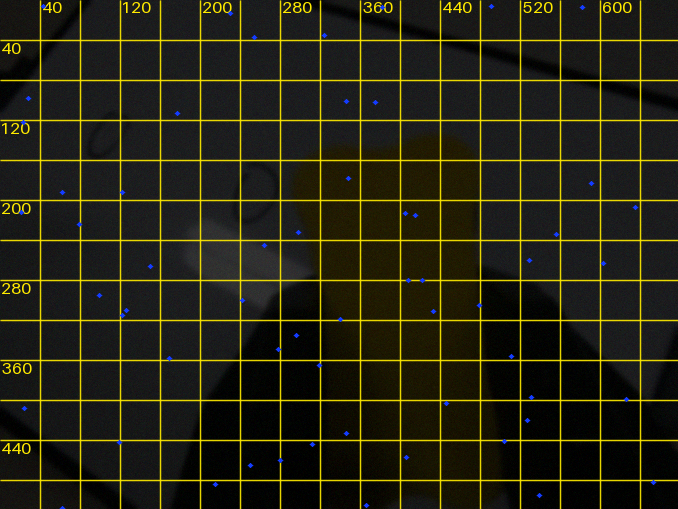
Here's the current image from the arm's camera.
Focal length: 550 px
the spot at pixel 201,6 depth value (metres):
0.24
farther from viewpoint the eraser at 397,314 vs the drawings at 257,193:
drawings
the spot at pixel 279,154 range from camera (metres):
0.21
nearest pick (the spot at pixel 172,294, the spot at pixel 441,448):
spot at pixel 441,448
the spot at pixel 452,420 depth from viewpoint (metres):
0.09
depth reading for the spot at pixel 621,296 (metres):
0.17
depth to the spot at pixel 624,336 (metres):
0.16
